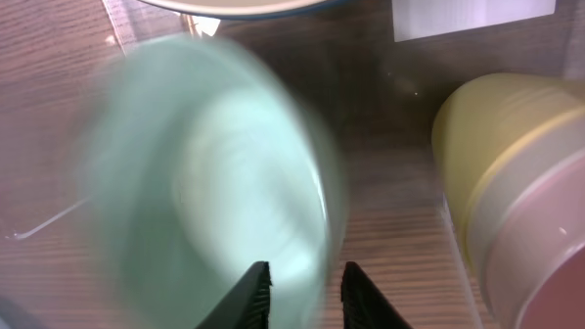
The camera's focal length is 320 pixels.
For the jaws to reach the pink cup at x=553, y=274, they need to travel 5 cm right, 2 cm up and 2 cm back.
